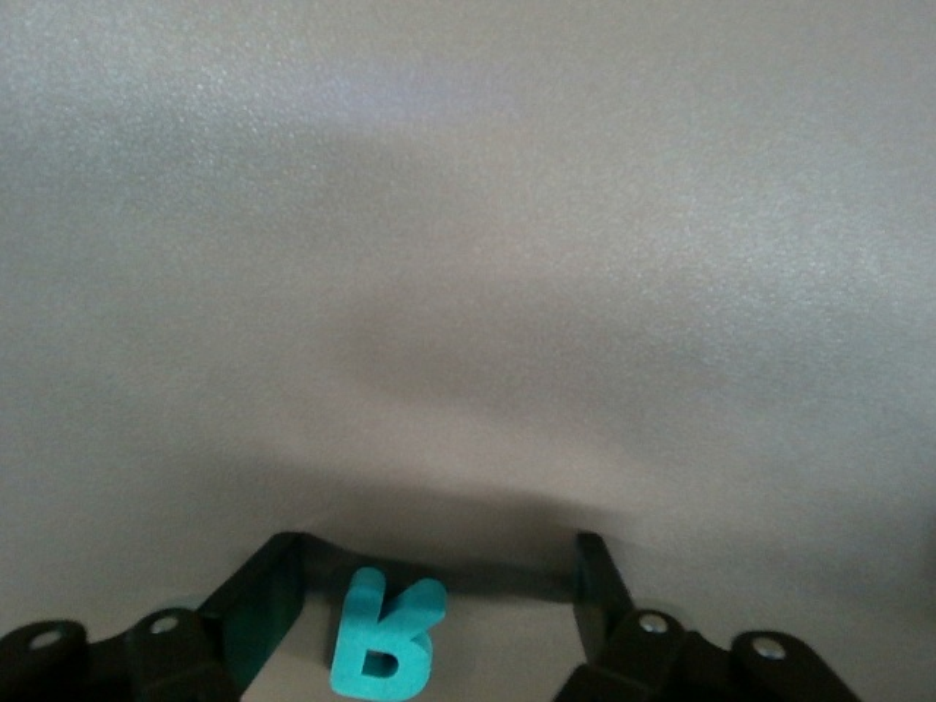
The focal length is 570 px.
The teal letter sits 28 millimeters from the gripper's fingertips.
